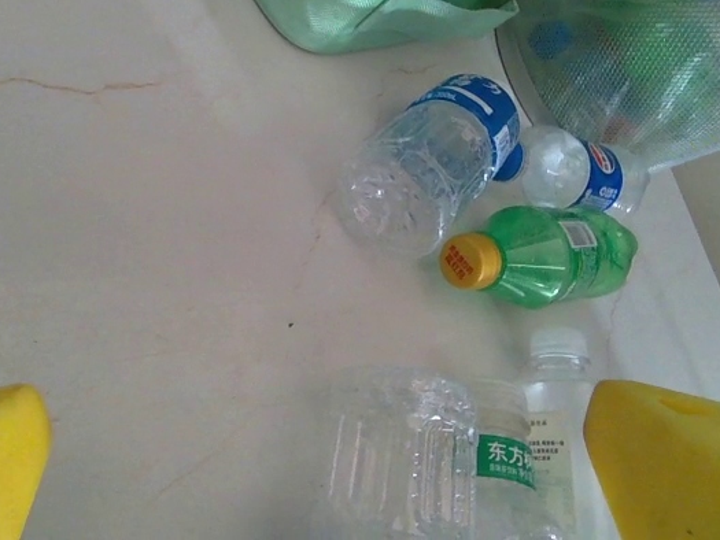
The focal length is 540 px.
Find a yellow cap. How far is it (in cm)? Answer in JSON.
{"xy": [472, 262], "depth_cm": 27.9}
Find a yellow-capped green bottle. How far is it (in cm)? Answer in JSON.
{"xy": [535, 258], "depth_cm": 29.4}
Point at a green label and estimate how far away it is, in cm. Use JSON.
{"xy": [502, 457], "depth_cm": 23.9}
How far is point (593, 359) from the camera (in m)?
0.385
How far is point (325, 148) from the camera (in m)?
0.302
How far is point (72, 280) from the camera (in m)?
0.198
